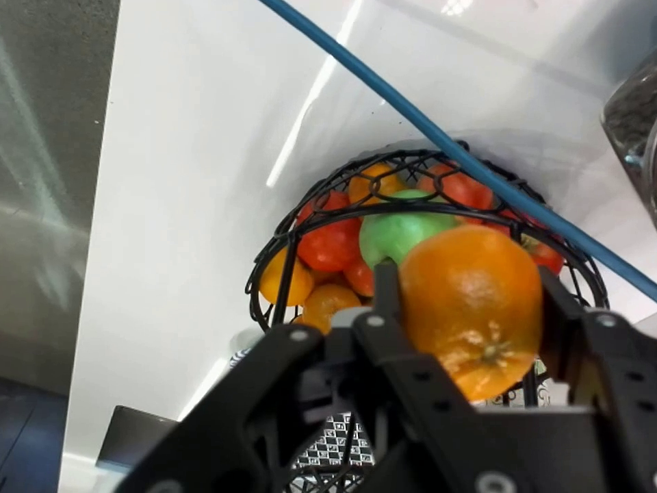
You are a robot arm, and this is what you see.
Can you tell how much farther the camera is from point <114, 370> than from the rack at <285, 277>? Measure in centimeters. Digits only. 54.9
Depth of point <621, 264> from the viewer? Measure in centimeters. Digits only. 26.2
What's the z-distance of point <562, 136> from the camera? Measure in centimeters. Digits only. 39.1
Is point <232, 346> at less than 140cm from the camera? Yes
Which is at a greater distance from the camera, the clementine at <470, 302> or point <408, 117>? point <408, 117>
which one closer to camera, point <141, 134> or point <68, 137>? point <141, 134>
